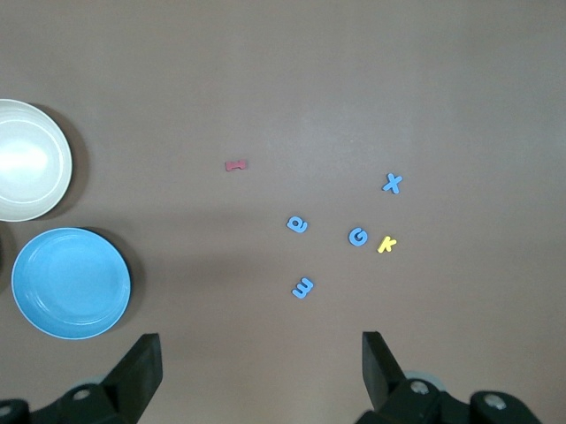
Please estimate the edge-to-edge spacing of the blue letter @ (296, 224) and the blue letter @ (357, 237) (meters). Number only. 0.078
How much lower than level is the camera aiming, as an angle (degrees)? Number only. 83
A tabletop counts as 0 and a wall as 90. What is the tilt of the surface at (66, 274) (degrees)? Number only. 1
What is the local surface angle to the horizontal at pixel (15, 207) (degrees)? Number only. 29
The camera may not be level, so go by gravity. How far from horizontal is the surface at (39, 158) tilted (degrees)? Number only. 1
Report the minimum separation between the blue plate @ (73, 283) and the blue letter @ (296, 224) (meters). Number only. 0.288
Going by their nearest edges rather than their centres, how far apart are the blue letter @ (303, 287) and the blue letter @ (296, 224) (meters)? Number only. 0.084
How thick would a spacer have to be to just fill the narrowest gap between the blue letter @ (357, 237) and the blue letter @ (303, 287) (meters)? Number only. 0.101
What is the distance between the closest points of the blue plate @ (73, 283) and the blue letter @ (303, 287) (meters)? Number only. 0.285
